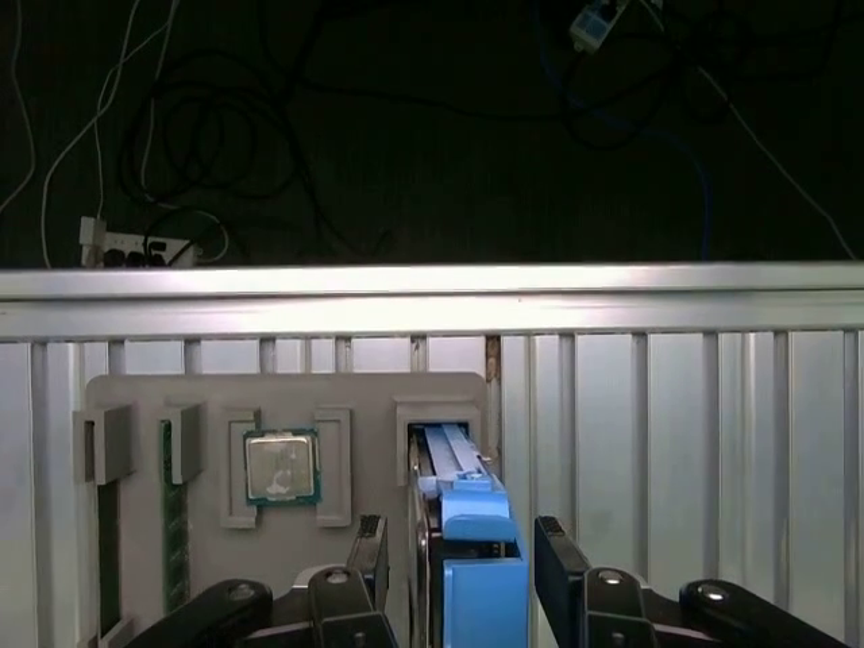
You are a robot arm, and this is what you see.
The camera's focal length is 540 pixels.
Pulled directly away from the camera, would the square processor chip seen at column 281, row 469 lead the way ahead of the white power strip?
No
If this were one lens of a stereo pair, which would show the smaller disparity between left and right images: the square processor chip seen at column 281, row 469 or the white power strip?
The white power strip
Which way should the wrist shift in the image, left or right, to go from hovering above the white power strip to hovering above the square processor chip seen at column 281, row 469?
Right
If you nudge a selection box from the white power strip to the square processor chip seen at column 281, row 469 on this image using arrow keys, do you press right or left?
Right
